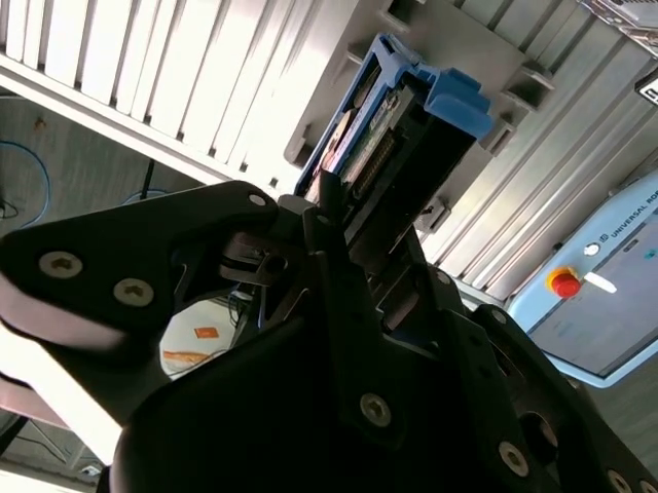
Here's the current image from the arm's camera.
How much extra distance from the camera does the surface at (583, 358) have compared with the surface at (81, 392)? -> 50 cm
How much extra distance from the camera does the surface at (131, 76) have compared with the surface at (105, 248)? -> 36 cm
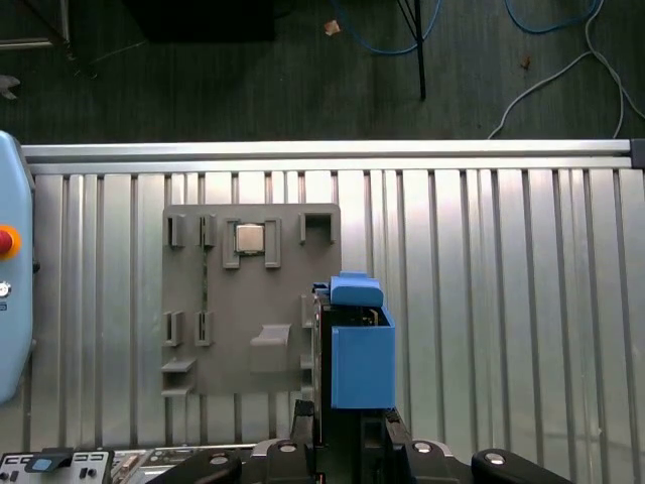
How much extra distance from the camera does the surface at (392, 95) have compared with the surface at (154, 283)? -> 88 cm
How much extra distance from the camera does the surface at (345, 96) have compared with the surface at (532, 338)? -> 85 cm
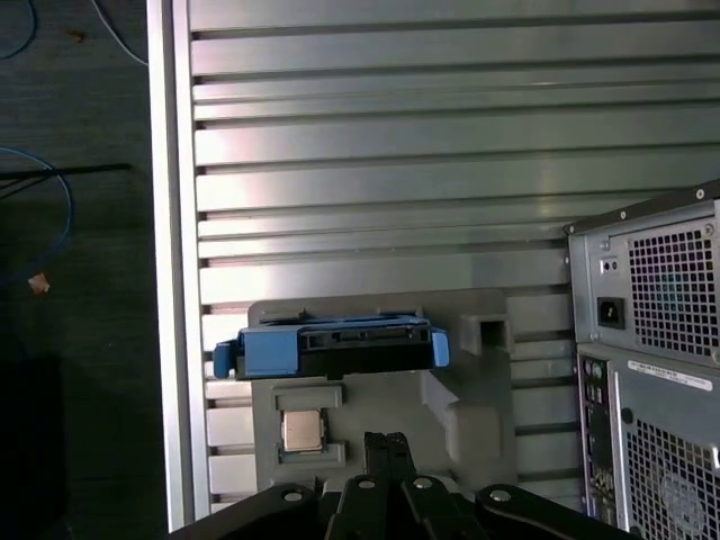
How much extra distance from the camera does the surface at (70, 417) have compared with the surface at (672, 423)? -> 89 cm
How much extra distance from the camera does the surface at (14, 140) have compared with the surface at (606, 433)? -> 87 cm
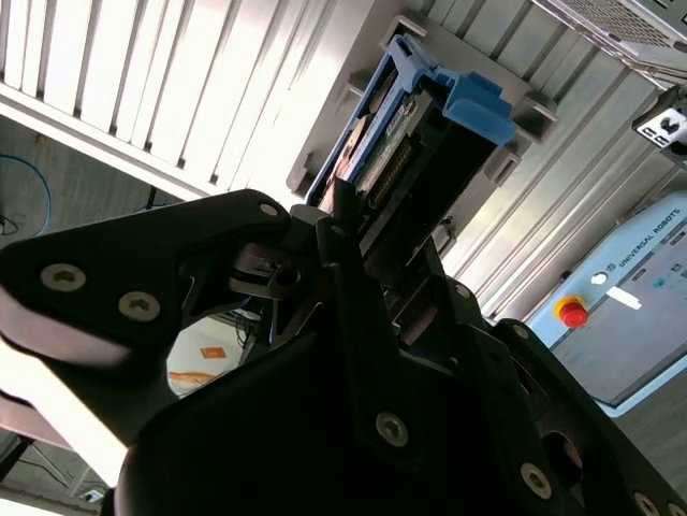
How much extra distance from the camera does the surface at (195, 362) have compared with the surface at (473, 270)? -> 109 cm
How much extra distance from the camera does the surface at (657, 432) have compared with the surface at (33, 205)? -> 47 cm
